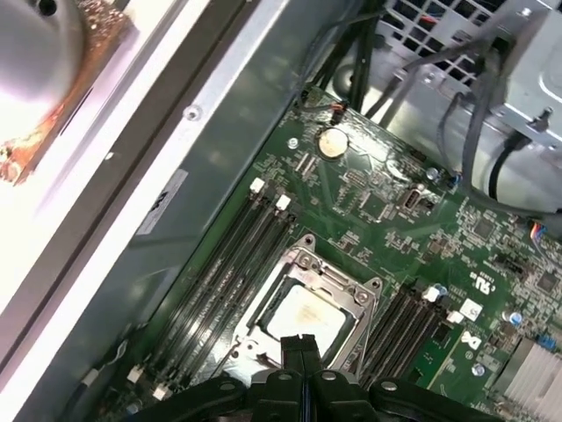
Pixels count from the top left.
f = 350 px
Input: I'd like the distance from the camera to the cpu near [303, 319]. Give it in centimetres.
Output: About 23.4 cm.
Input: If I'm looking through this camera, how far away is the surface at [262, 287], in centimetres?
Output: About 24.1 cm.
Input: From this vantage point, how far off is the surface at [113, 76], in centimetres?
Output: About 27.2 cm.
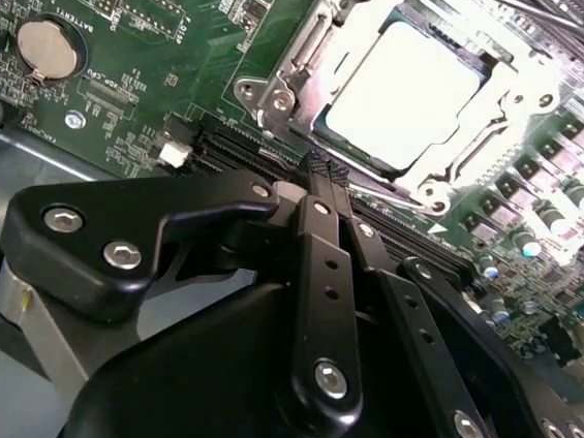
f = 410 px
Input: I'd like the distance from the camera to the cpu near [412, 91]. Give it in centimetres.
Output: About 14.0 cm.
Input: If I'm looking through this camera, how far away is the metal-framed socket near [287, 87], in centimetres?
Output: About 14.3 cm.
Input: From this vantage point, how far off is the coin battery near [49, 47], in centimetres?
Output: About 13.7 cm.
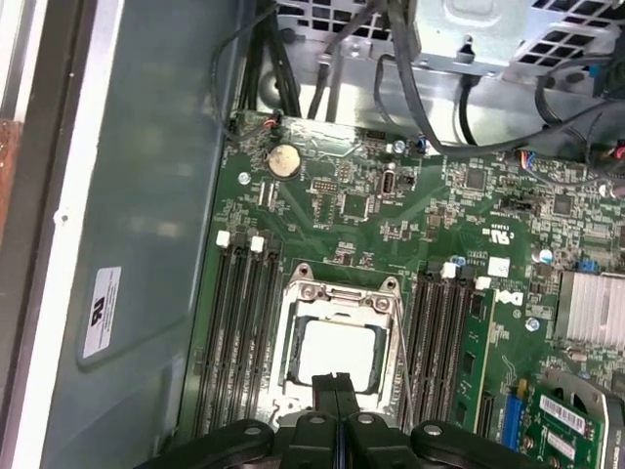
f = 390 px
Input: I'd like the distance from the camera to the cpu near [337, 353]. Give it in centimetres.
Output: About 23.4 cm.
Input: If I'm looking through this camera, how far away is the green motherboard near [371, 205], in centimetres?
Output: About 24.6 cm.
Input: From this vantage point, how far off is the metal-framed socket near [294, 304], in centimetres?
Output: About 24.1 cm.
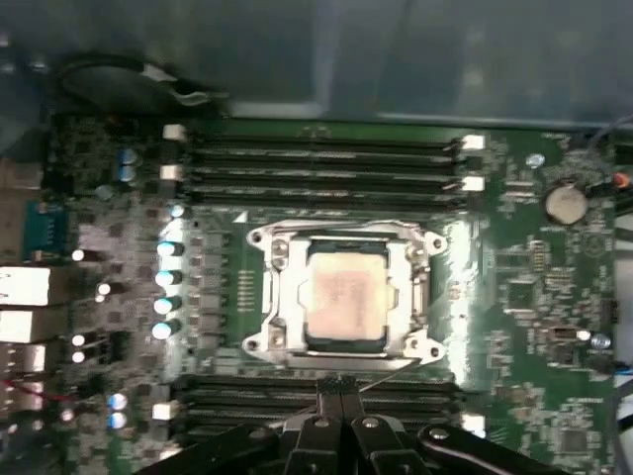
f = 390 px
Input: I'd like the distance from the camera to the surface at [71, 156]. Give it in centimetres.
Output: About 20.7 cm.
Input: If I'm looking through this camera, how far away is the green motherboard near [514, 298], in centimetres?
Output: About 20.5 cm.
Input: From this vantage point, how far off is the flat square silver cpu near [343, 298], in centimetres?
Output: About 19.6 cm.
